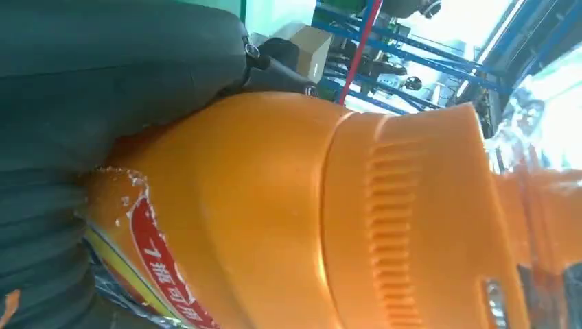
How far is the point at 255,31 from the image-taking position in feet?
2.79

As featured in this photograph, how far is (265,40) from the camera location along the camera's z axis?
3.077ft
